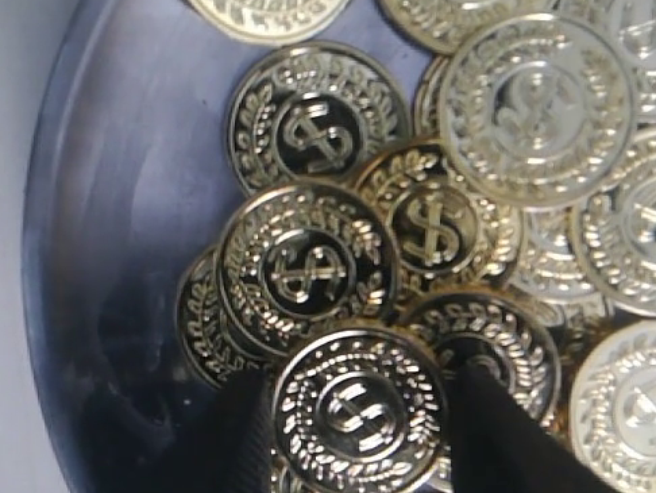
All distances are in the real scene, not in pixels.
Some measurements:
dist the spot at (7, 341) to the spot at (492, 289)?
About 9.3 centimeters apart.

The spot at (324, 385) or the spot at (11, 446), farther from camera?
It's the spot at (11, 446).

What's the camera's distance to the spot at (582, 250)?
Close to 11.9 centimeters.

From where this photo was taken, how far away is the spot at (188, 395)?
The camera is 12.8 centimeters from the spot at (188, 395).

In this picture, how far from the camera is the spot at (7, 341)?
Depth: 13.2 centimeters.

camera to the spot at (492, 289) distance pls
Estimated at 12.2 centimeters.

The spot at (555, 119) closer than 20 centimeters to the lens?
yes

